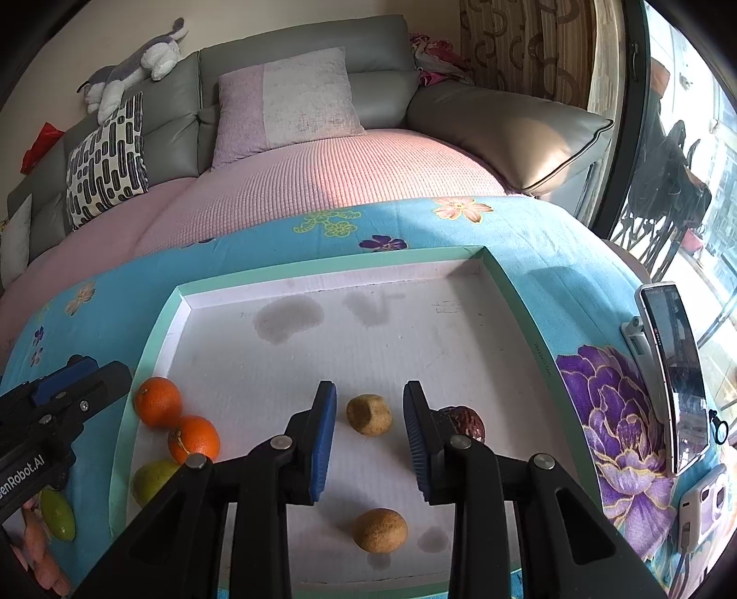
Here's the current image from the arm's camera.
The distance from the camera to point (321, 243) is 29.6 cm.
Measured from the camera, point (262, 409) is 17.5 cm away.
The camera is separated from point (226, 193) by 43.3 cm.
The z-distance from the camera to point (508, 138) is 40.7 cm.
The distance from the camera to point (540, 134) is 36.3 cm.
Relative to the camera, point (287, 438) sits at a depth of 7.7 cm.
